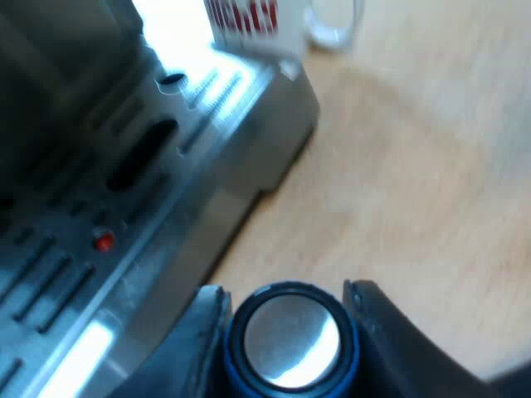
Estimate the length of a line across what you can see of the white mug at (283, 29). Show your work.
Actual span ≈ 10.6 cm
Edges: (211, 29), (354, 29)
Span in the image = 354 - 211 = 143 px
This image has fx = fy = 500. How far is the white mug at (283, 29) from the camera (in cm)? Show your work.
Depth = focal length * actual span / span in the image = 500 * 10.6 / 143 = 37.1 cm
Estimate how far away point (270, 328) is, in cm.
9.8
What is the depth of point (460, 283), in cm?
26.1
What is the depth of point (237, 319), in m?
0.100
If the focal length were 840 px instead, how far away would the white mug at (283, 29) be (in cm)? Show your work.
Depth = focal length * actual span / span in the image = 840 * 10.6 / 143 = 62.3 cm
